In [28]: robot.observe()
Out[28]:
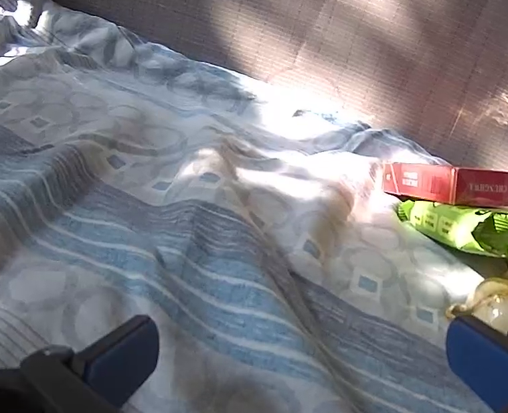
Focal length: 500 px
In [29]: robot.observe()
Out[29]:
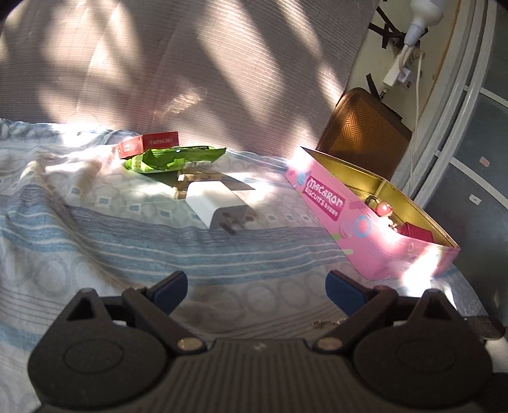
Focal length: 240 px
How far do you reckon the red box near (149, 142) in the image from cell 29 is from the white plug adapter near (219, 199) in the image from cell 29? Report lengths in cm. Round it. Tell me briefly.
Close to 12cm.
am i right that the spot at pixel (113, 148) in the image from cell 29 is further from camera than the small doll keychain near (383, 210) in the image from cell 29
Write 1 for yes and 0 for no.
0
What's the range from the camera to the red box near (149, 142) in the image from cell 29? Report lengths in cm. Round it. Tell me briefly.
Approximately 25cm.
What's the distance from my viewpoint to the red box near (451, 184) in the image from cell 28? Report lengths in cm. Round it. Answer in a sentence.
Its depth is about 28cm.
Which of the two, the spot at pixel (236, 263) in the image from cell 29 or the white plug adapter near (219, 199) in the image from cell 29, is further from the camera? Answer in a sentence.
That's the white plug adapter near (219, 199) in the image from cell 29.
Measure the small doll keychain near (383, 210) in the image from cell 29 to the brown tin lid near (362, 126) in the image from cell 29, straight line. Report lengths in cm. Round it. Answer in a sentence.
It's about 25cm.
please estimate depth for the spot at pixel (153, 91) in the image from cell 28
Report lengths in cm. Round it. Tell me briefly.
Approximately 39cm.
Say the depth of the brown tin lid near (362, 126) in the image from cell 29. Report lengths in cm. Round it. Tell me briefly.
Estimated at 51cm.
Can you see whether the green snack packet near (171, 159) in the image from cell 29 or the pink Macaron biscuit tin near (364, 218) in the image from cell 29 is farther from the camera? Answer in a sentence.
The pink Macaron biscuit tin is the more distant one.
